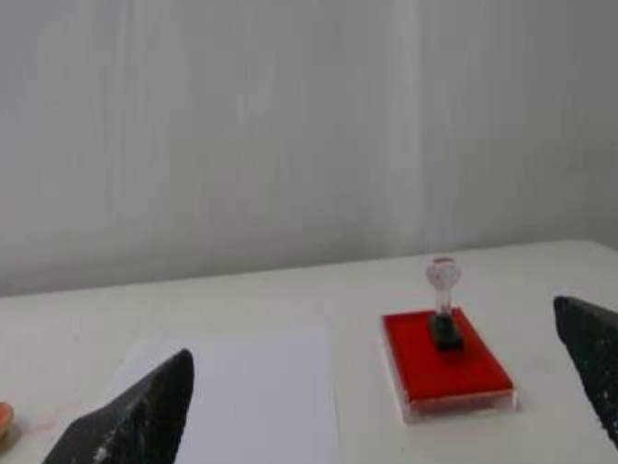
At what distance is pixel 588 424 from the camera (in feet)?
0.980

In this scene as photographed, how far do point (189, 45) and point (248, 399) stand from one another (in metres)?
0.402

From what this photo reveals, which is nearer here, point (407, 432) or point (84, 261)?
point (407, 432)

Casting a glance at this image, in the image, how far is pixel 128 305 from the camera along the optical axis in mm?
576

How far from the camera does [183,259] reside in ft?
2.204

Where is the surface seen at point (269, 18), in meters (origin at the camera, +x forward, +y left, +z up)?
(0.621, 0.052, 0.215)

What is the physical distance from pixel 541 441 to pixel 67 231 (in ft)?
2.098

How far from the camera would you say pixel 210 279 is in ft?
2.080

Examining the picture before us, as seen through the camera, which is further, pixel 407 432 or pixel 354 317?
pixel 354 317

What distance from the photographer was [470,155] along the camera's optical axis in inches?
25.41

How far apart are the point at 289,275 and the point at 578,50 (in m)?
0.482

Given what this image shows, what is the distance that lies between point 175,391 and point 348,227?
22.17 inches

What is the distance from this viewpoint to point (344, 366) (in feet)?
1.328

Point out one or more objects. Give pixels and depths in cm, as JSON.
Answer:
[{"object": "stamp", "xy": [443, 309], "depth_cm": 39.0}]

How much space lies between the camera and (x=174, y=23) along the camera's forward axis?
623 millimetres

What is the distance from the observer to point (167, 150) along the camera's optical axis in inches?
25.51

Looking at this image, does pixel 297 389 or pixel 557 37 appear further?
pixel 557 37

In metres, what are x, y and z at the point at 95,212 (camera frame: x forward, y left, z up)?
(0.663, 0.303, 0.019)
